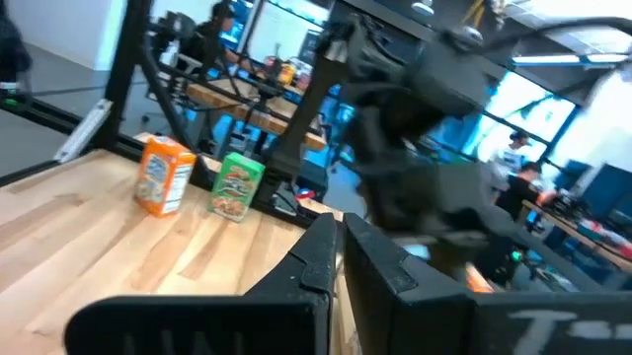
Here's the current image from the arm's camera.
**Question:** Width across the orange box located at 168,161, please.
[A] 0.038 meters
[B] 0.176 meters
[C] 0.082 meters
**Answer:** C

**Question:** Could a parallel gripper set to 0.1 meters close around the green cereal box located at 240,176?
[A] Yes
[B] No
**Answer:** A

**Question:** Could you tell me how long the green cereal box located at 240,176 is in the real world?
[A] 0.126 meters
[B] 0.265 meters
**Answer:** A

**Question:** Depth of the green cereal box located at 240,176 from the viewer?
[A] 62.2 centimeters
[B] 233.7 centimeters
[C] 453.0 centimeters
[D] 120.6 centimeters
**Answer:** A

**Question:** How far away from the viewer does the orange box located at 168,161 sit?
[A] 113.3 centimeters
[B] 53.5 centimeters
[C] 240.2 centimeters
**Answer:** B

